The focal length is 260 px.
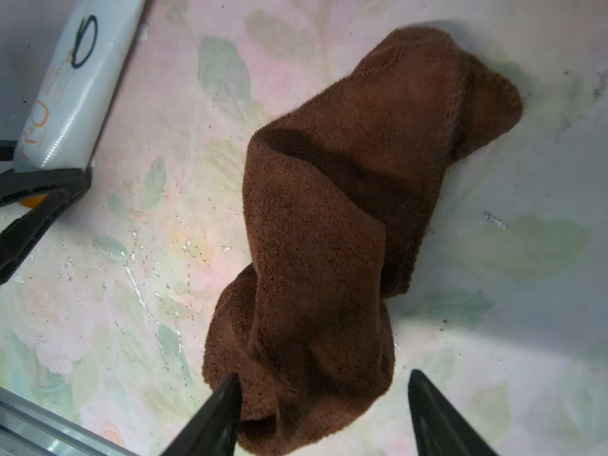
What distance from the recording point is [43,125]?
0.564ft

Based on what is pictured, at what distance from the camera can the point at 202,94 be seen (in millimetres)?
164

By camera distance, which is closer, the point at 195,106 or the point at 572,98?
the point at 572,98

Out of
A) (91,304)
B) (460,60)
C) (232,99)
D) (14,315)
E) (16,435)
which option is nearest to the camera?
(460,60)

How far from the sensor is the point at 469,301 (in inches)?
4.91

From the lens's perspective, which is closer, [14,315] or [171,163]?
[171,163]

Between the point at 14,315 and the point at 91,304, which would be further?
the point at 14,315

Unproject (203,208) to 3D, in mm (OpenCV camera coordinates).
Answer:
(-66, -12, 171)

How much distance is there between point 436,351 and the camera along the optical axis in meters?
0.132

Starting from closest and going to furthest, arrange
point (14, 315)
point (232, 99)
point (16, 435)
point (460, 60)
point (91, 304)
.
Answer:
point (460, 60) → point (232, 99) → point (91, 304) → point (14, 315) → point (16, 435)

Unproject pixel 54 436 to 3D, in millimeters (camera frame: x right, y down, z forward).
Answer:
(-250, 195, 264)

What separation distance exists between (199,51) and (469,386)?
0.236 meters

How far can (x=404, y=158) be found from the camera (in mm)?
113

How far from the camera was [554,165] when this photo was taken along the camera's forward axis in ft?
0.355

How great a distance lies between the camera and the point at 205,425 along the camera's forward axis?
0.066 metres

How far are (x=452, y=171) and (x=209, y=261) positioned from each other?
15.2 centimetres

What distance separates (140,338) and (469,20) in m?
0.278

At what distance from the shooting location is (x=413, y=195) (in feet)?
0.379

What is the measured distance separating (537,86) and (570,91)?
0.013 meters

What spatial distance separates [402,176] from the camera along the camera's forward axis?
0.378ft

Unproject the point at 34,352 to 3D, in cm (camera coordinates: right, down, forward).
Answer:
(-26.0, 11.2, 25.7)

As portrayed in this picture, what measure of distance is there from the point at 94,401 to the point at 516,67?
37.2 cm

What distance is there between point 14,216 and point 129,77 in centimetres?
10.9
